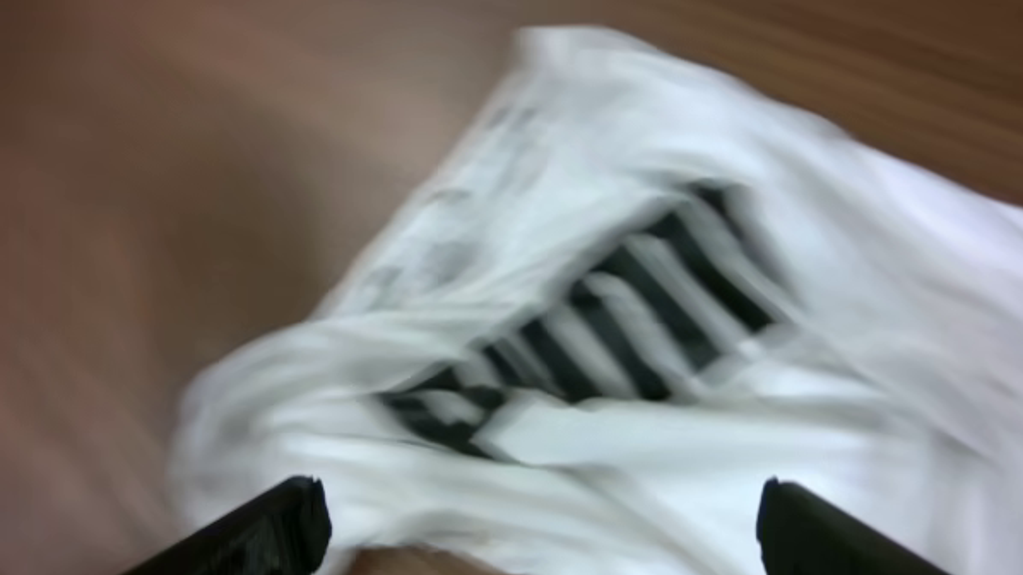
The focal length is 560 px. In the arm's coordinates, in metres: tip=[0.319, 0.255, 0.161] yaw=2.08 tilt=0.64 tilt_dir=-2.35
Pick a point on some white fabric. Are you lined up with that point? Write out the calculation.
White fabric: pixel (907, 403)
Where the gripper would land if lowered vertically: (618, 441)
Gap right in the picture ≈ 0.123 m
Gap up in the picture ≈ 0.018 m
Picture right, in the arm's axes = (cos(yaw), sin(yaw)) = (cos(2.08), sin(2.08)) = (-0.487, 0.873)
Picture up, in the arm's axes = (-sin(yaw), cos(yaw)) = (-0.873, -0.487)
Move = gap right × picture right + gap up × picture up = 0.123 × (-0.487, 0.873) + 0.018 × (-0.873, -0.487) = (-0.076, 0.099) m
New position = tip + move = (0.319, 0.255) + (-0.076, 0.099) = (0.243, 0.354) m
Distance to move = √((-0.076)² + 0.099²) = 0.125 m
Lined up (within 0.02 m)? 0.125 ≥ 0.02, so no
